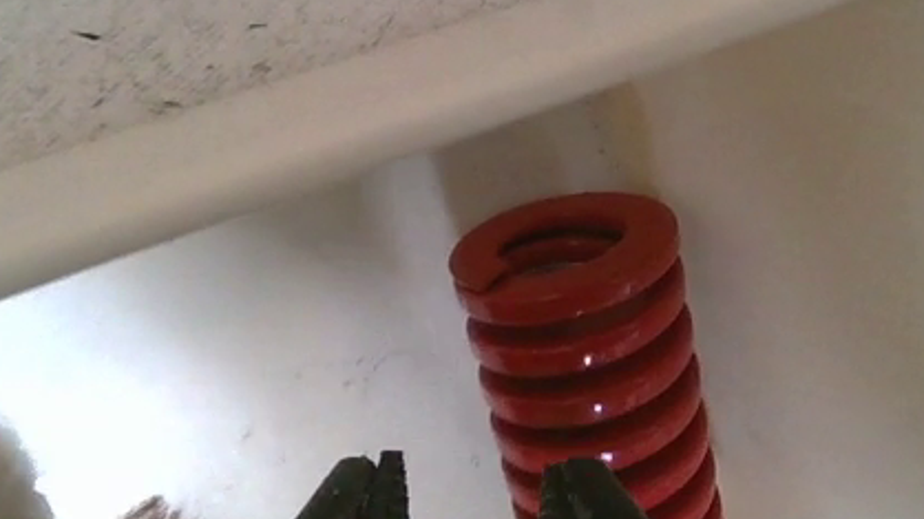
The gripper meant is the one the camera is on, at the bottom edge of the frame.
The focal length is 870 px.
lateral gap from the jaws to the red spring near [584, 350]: 0.012 metres right
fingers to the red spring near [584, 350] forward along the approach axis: 0.012 metres
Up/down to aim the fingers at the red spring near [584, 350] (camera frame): Up
